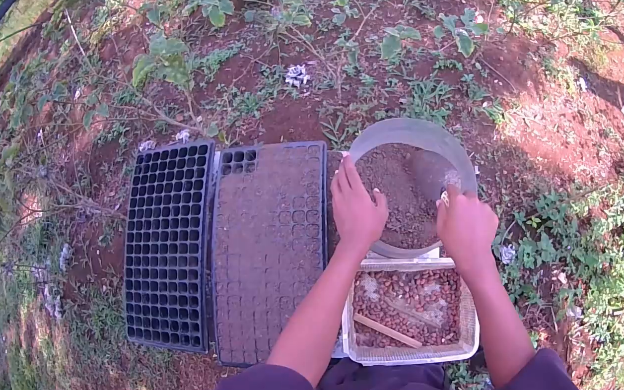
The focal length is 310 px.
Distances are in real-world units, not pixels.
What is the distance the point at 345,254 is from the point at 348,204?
0.282ft

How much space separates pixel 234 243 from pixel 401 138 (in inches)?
17.19

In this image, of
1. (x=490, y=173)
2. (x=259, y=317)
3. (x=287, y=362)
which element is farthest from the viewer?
(x=490, y=173)

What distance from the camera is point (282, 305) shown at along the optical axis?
637 millimetres

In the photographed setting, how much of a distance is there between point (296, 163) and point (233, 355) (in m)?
0.475

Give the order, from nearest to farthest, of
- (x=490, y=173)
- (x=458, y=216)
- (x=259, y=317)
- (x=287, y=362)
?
1. (x=287, y=362)
2. (x=458, y=216)
3. (x=259, y=317)
4. (x=490, y=173)

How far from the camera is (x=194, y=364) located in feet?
4.611

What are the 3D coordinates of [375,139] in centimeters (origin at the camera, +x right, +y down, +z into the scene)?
(11.9, -10.8, 57.3)

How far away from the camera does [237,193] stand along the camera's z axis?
2.381ft

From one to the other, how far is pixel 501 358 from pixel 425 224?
12.43 inches

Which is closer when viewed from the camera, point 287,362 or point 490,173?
point 287,362

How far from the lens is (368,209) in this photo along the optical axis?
48.2 cm

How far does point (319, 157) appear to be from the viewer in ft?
2.349

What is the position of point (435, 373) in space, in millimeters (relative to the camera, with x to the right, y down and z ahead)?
(221, 333, 464)

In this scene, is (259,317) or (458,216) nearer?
(458,216)

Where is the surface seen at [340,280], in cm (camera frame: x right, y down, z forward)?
(3.7, 11.8, 40.8)

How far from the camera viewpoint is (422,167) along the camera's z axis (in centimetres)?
57.7

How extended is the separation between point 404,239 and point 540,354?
33.3cm

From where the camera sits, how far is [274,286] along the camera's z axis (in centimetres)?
65.2

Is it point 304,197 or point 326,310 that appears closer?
point 326,310

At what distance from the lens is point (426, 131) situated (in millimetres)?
549

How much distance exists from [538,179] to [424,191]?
1.286m

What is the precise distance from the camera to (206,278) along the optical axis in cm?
72.1
